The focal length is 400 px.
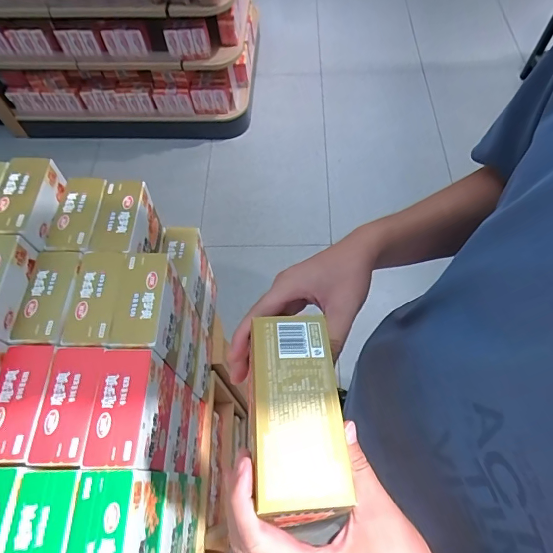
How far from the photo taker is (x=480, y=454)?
26.3cm

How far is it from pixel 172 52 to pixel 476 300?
1867 millimetres

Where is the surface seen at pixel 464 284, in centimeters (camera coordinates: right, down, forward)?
(14.8, 0.6, 30.7)

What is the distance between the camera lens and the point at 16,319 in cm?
52.7

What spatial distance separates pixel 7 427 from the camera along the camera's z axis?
466 millimetres

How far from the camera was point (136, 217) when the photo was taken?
61.3 cm

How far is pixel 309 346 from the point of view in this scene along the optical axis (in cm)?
29.8

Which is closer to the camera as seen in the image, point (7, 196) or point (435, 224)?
point (435, 224)

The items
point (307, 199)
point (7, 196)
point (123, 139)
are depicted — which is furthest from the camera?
point (123, 139)

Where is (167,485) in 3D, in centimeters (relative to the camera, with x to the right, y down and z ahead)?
(-14.8, 28.5, 54.5)

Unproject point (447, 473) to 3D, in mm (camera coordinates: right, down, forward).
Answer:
(134, 154, 308)

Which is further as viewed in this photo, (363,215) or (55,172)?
(363,215)

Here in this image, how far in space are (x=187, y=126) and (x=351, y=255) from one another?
1.921 meters

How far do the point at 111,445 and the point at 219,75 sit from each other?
6.043 feet

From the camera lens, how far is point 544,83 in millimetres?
311

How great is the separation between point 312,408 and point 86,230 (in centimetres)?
46.9

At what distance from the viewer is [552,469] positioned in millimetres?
210

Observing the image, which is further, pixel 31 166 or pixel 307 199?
pixel 307 199

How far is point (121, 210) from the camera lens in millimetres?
616

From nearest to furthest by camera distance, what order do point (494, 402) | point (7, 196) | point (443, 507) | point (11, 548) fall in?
point (494, 402) → point (443, 507) → point (11, 548) → point (7, 196)

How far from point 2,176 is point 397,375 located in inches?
23.90

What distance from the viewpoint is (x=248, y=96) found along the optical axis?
2.090m

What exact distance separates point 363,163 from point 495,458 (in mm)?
1912
